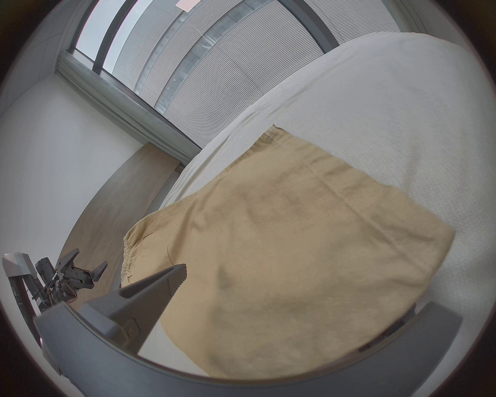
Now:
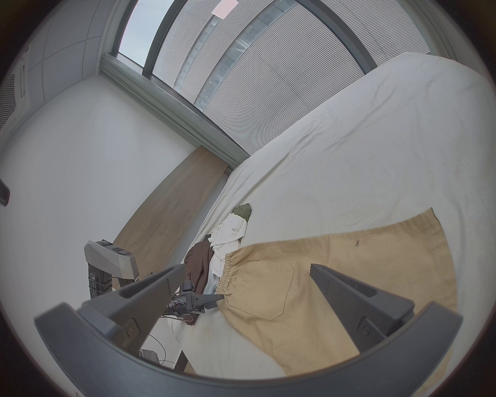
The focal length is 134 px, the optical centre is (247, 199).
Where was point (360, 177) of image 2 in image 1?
[317, 132]
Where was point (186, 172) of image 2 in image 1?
[130, 172]
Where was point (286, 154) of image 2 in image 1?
[227, 138]
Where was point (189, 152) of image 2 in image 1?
[135, 149]
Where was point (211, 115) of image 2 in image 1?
[159, 107]
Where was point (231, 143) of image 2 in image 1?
[180, 137]
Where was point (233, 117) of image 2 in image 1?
[182, 108]
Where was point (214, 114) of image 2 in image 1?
[161, 106]
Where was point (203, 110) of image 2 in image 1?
[150, 103]
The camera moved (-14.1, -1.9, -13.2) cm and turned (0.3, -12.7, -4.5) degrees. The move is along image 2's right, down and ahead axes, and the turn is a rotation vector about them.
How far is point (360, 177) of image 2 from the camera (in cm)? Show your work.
In image 1: (317, 132)
Lens distortion: too large to triangulate
Depth ≈ 24.6 cm
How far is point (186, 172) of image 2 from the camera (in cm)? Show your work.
In image 1: (130, 172)
Lens distortion: too large to triangulate
Depth ≈ 116.9 cm
